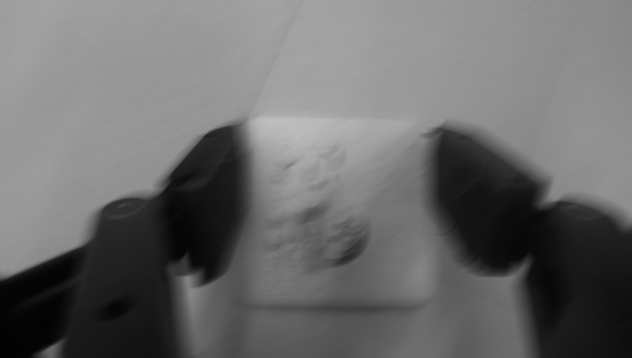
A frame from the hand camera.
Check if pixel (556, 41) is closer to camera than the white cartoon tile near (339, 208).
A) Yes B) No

B)

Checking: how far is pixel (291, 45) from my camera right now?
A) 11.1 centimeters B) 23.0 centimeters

A)

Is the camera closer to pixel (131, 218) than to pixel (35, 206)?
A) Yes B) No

A)

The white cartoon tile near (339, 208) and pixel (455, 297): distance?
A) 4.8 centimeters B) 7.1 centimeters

A)

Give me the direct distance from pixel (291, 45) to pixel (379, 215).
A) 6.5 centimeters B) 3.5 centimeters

A)

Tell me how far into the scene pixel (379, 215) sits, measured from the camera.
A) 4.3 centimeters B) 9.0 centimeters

B)

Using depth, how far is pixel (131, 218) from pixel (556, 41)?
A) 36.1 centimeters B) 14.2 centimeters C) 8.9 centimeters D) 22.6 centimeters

B)

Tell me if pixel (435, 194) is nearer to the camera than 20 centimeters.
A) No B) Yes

B)

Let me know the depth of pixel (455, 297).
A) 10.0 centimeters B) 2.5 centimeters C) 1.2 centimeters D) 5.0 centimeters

A)

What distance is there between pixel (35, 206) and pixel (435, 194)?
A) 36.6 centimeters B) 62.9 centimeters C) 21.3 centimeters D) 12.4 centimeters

D)

